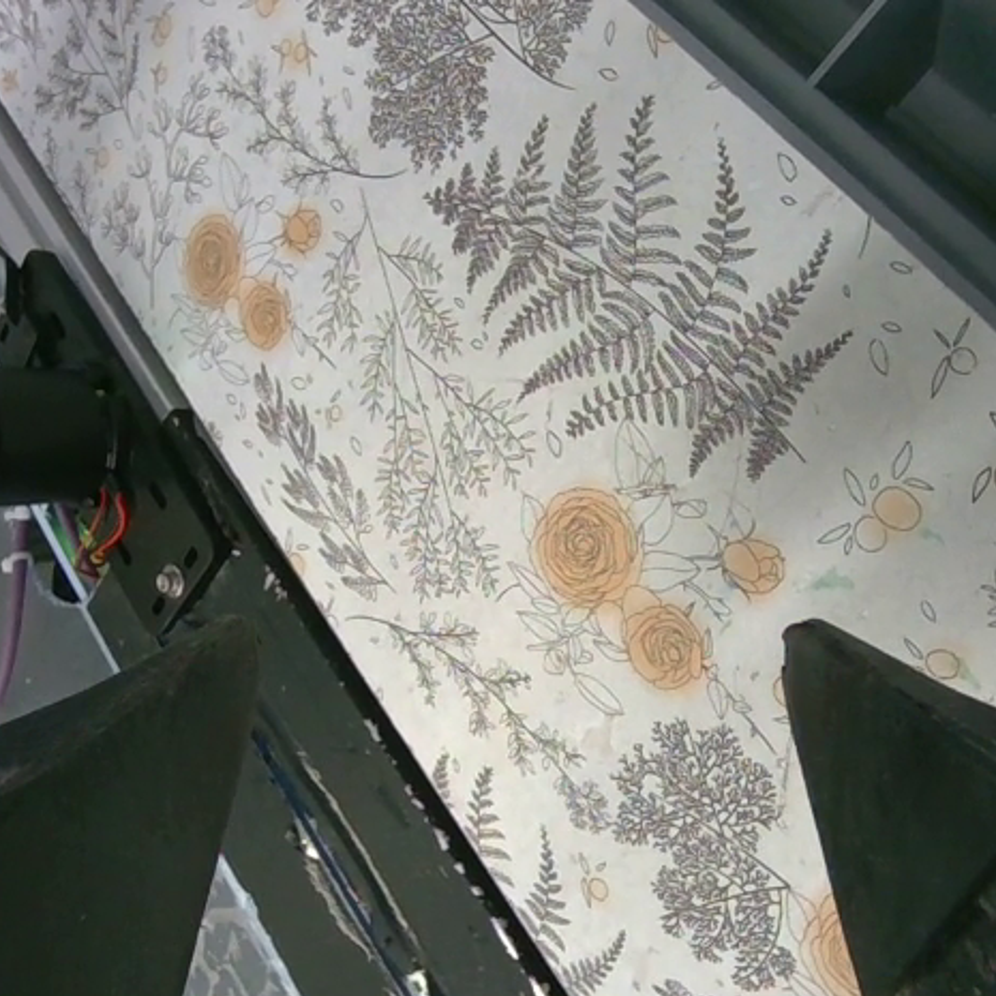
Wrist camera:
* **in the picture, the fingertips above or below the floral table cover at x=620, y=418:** below
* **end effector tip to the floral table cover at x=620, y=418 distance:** 6 inches
